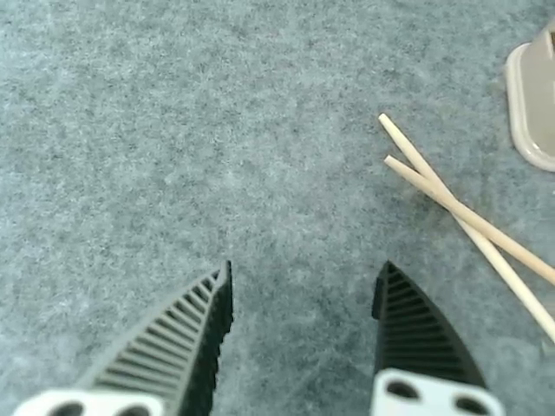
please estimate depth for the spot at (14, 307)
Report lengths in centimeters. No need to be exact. 15
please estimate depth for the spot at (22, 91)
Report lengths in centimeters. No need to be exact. 17
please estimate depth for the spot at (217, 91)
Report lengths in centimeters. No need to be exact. 17
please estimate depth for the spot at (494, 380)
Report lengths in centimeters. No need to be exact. 15
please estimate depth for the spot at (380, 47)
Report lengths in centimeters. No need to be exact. 18
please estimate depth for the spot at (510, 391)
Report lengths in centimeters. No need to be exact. 15
